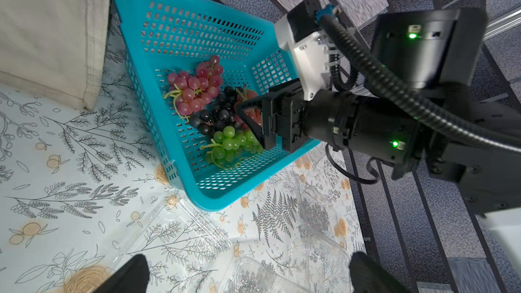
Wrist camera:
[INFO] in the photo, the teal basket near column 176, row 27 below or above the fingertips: above
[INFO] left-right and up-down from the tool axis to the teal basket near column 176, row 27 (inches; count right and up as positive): [-4.1, 3.7]
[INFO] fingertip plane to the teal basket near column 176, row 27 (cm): 29.0
